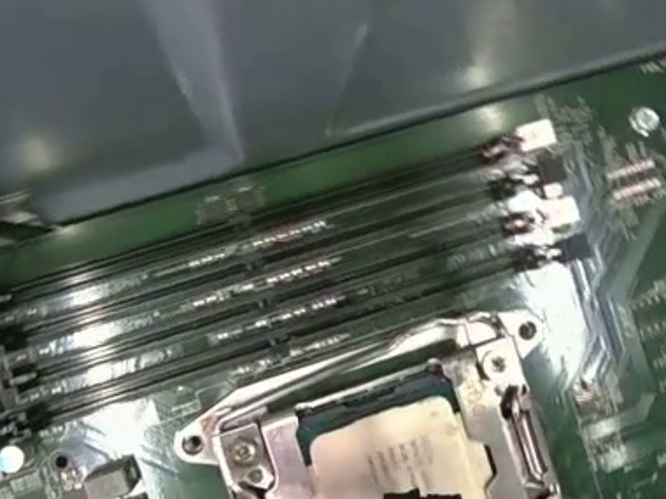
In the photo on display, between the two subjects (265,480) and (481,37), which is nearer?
(481,37)

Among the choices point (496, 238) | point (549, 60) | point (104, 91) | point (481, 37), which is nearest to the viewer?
point (104, 91)

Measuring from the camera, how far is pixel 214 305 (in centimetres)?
18.4

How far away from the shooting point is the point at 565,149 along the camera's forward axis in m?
0.194

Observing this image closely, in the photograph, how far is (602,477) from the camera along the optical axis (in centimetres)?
19.1

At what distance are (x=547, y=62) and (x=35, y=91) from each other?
122 mm

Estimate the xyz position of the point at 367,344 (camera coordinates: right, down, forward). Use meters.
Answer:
(0.009, 0.025, 0.185)

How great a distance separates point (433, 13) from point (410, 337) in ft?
0.330

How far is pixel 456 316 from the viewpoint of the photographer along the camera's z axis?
0.614ft

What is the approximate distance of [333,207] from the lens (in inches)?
7.34

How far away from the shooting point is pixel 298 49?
104mm

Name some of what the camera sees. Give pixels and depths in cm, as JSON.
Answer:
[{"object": "cpu", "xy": [381, 459], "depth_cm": 17.9}]

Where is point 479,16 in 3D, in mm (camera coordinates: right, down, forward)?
(24, -38, 113)

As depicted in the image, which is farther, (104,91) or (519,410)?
(519,410)

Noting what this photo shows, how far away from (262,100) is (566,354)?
11.6 cm

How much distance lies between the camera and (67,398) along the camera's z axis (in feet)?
0.586

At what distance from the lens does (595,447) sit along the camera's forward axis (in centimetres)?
19.1
